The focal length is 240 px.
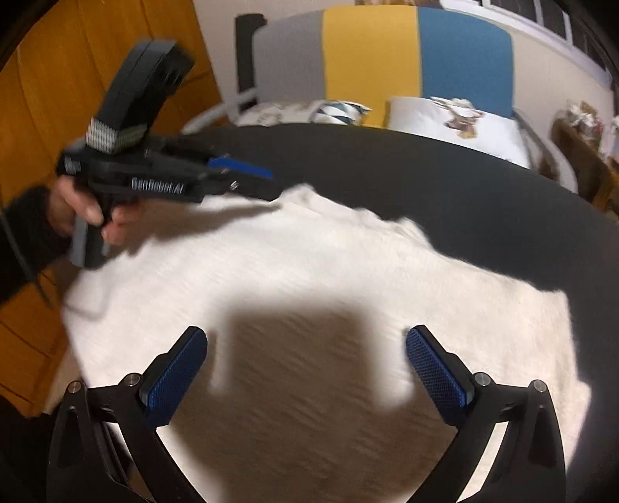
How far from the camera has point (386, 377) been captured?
0.099 meters

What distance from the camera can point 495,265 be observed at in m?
0.167

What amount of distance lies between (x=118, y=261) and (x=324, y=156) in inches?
11.43

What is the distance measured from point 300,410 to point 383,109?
96.8 centimetres

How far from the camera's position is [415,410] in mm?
85

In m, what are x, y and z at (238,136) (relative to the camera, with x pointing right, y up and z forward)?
(-0.148, 0.245, 0.454)

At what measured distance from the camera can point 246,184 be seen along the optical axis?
6.98 inches

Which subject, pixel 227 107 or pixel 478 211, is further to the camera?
pixel 227 107

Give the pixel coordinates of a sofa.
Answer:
(387, 57)

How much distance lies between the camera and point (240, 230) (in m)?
0.188

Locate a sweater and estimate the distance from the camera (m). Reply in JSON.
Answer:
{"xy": [329, 311], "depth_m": 0.128}

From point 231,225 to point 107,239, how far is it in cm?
11.4

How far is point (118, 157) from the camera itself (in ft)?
0.356

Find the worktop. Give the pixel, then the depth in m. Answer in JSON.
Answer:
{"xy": [465, 186], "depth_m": 0.244}

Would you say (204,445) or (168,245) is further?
(168,245)

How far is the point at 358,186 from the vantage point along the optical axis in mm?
262

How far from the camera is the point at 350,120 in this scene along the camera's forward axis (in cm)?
71.8

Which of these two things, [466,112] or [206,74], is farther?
[206,74]

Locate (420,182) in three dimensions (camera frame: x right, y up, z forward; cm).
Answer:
(13.1, 8.3, 25.6)

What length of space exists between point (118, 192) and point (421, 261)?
202 mm
